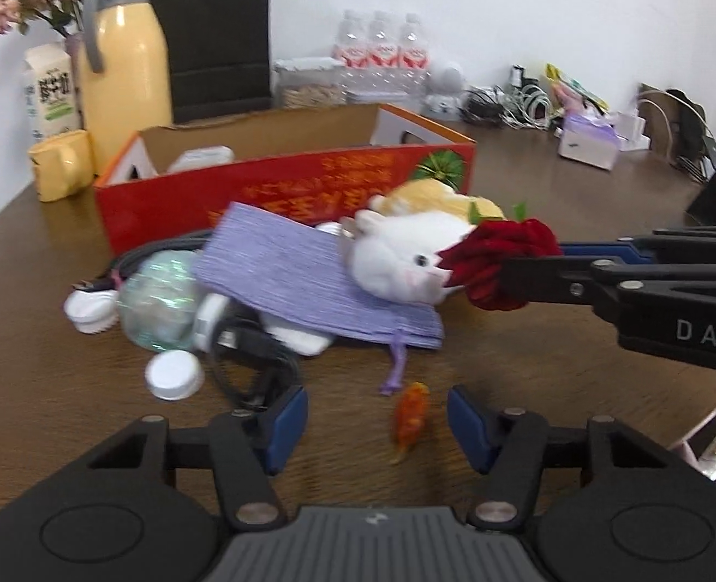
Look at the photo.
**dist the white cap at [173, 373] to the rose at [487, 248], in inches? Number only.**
6.6

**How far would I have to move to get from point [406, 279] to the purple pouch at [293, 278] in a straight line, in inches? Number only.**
2.5

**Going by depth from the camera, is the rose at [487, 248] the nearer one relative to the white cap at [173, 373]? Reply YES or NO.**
YES

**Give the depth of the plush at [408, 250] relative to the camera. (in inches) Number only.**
8.4

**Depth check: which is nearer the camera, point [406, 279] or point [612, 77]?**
point [406, 279]

